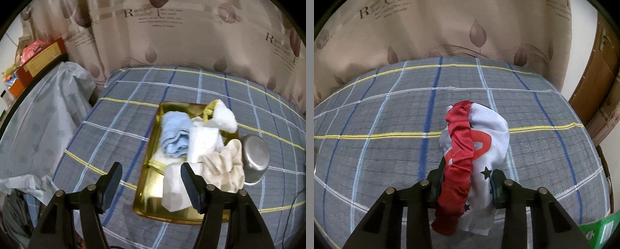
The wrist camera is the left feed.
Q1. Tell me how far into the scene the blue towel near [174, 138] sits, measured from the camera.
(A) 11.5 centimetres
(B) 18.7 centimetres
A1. B

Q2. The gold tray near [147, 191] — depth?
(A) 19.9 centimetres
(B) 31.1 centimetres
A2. A

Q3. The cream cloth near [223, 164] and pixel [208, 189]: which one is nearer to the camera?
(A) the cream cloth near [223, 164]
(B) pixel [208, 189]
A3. B

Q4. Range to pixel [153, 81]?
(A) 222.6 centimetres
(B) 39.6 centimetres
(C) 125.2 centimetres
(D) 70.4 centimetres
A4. B

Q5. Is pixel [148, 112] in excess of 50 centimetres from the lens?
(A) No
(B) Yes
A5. A

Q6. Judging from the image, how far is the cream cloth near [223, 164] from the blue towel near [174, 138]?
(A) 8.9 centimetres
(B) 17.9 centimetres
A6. A

